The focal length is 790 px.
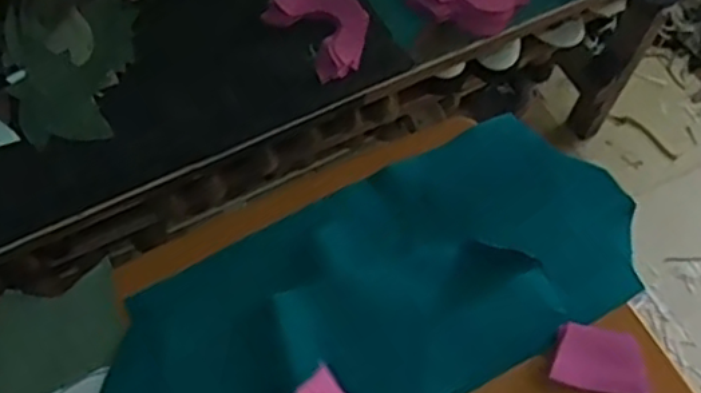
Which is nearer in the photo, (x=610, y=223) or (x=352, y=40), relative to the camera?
(x=610, y=223)

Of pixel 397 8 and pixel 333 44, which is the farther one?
pixel 397 8

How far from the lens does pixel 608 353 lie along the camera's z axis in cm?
67.9

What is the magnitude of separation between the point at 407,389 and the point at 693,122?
1.218 metres

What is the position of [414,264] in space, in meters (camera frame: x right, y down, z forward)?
(0.058, 0.062, 0.722)

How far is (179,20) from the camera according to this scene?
1.027m

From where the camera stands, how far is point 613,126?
1622mm

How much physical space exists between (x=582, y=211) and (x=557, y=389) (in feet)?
0.569

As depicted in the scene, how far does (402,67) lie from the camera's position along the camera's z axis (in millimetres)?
958

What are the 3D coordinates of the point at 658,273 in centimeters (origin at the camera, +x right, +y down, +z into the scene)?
(58.0, 14.5, 150.8)

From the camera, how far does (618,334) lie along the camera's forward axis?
0.684 metres

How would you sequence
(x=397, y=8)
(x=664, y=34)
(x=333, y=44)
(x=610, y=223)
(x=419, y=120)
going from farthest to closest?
(x=664, y=34)
(x=419, y=120)
(x=397, y=8)
(x=333, y=44)
(x=610, y=223)

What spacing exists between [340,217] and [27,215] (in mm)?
391

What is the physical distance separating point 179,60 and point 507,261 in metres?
0.549

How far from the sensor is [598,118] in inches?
61.07

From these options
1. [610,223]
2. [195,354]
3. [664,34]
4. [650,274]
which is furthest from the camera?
[664,34]

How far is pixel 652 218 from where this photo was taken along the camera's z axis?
1.544 m

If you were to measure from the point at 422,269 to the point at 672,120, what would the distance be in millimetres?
1129

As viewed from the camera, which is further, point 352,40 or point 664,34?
point 664,34

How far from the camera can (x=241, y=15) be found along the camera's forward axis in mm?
1026

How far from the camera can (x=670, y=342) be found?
146.1 cm

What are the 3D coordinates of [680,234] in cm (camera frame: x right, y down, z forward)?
(62.9, 7.3, 153.0)

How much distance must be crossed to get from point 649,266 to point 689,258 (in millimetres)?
76
